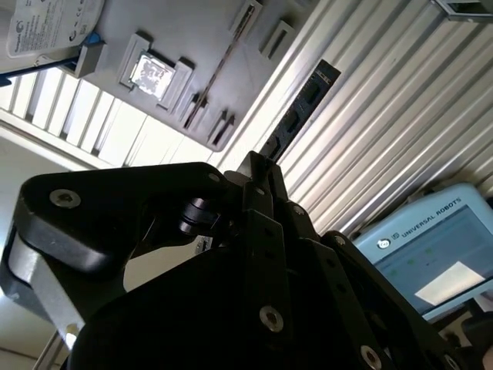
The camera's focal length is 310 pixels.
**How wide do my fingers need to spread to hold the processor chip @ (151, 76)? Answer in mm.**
37 millimeters, roughly.

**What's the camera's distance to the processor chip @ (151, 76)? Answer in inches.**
It's about 12.1 inches away.

